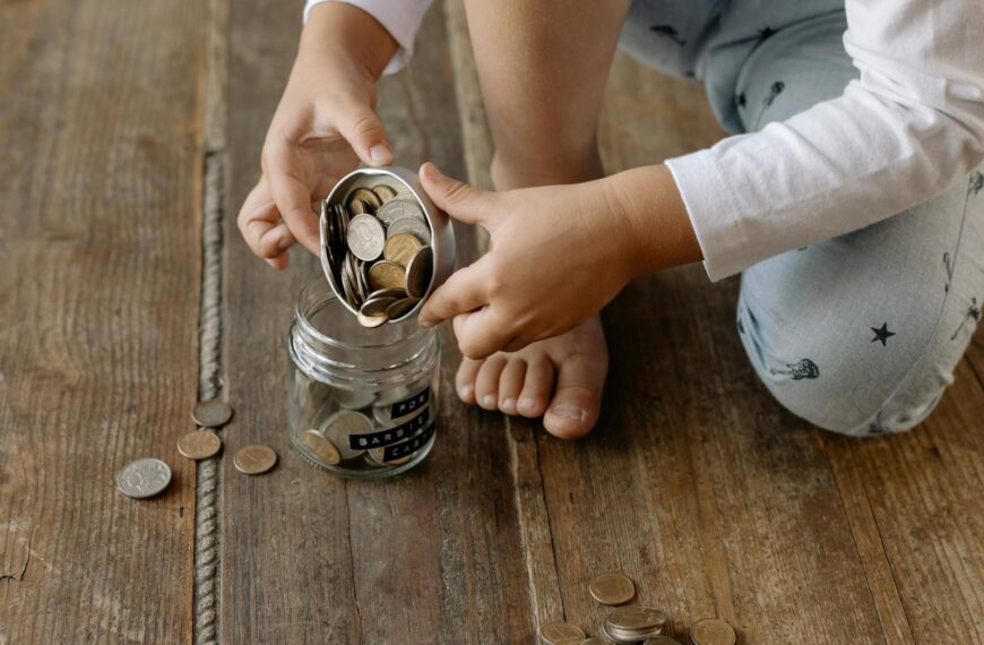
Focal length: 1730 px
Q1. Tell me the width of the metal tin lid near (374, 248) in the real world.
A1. 6.9 cm

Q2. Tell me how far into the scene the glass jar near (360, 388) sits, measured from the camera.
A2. 82.3 cm

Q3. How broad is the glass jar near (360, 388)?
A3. 8.0 cm

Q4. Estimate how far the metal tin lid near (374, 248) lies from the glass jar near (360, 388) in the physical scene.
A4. 8.7 cm

